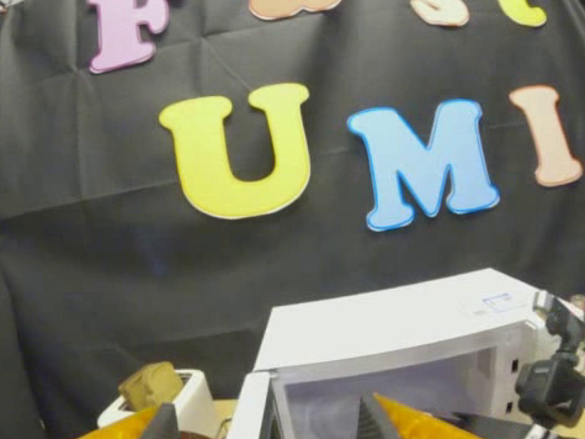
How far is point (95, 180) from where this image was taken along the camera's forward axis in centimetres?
82.7

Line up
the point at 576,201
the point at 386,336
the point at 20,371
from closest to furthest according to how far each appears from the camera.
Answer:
the point at 386,336 < the point at 20,371 < the point at 576,201

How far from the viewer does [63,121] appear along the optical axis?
0.84 m

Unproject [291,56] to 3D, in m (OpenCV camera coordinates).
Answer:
(0.004, -0.466, 0.915)

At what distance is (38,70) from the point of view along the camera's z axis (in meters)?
0.85

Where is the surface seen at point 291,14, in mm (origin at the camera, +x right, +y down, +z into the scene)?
(9, -626, 929)

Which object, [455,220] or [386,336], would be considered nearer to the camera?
[386,336]

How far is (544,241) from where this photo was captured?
890 millimetres

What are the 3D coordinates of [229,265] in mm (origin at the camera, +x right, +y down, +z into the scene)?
(-138, 116, 854)

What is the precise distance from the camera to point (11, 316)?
2.409ft

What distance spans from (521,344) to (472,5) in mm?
1096

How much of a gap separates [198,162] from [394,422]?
82.1 cm

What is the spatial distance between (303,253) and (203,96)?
1.594ft

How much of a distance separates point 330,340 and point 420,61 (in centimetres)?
83.3

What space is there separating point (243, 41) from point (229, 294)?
713 mm

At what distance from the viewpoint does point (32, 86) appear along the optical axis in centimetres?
84.2

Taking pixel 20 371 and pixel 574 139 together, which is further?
pixel 574 139

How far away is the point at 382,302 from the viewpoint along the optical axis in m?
0.65

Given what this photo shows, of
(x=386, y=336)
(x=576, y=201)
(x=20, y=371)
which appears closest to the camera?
(x=386, y=336)

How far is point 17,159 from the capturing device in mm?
788

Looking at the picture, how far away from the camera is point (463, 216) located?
2.947ft

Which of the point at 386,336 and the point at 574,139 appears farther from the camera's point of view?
the point at 574,139

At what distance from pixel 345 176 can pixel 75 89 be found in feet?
2.42
